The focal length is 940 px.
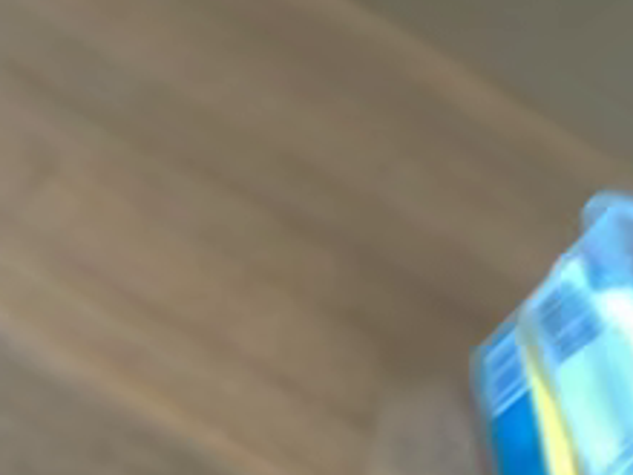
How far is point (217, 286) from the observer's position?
386 millimetres

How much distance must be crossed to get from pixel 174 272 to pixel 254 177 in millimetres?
86

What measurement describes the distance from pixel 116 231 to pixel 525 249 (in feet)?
0.799

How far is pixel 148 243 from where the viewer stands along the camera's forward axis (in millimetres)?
382

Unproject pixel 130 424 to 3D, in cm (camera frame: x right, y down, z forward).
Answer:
(-6.5, 6.5, 32.1)

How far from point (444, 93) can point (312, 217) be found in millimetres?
187

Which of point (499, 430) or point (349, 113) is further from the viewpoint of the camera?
point (349, 113)

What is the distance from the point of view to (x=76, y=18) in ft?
1.501

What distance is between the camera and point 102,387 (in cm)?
32.5

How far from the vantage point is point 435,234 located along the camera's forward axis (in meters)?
0.492

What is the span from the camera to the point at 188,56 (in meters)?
0.486

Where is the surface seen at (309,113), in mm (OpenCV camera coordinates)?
(-6, -67, 508)

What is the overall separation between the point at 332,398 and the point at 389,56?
0.283m

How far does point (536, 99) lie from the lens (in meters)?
0.644

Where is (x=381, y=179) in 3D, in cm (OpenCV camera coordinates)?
(3.2, -3.0, 49.9)

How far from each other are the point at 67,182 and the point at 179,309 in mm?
72

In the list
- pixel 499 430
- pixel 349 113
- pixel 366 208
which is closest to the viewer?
pixel 499 430

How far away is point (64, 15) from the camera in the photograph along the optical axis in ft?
1.490

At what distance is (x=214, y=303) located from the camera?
1.243 ft

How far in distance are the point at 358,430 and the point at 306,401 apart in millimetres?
24

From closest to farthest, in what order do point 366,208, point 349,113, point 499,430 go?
point 499,430 → point 366,208 → point 349,113

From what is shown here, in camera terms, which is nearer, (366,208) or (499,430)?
(499,430)

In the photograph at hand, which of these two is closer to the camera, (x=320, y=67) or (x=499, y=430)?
(x=499, y=430)
